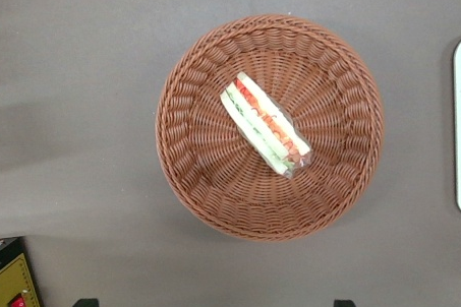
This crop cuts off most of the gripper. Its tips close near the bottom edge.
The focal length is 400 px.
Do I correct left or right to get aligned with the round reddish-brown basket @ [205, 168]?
Left
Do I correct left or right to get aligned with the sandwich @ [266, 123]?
Right
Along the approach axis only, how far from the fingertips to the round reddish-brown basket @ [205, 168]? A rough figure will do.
16 inches
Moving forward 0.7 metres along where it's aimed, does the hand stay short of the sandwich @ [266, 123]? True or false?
False
